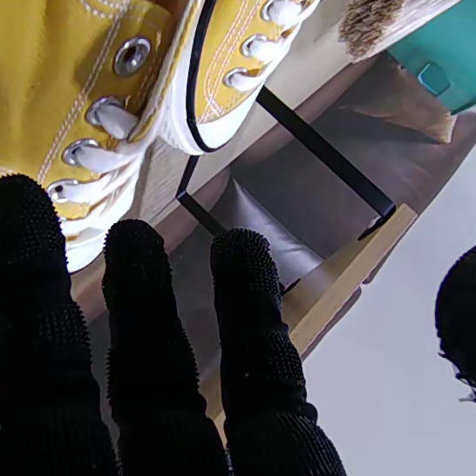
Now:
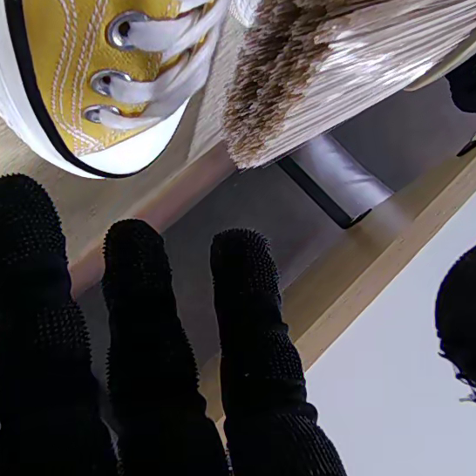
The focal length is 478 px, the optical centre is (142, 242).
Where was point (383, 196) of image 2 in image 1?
[313, 264]
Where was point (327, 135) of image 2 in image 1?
[263, 210]
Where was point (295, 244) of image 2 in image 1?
hidden
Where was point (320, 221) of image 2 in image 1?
hidden
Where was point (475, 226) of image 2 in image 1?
[390, 292]
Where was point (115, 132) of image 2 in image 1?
hidden
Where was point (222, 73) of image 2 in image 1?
[157, 170]
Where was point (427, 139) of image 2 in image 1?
[345, 214]
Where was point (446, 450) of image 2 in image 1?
out of view
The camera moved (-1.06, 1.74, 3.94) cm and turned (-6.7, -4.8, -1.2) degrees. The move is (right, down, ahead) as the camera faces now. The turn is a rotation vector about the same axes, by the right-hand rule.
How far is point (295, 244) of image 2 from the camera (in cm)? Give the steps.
In image 1: hidden, so can't triangulate
Depth by eye: about 47.6 cm
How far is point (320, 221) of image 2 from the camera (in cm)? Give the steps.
In image 1: hidden, so can't triangulate
Depth by eye: about 48.1 cm
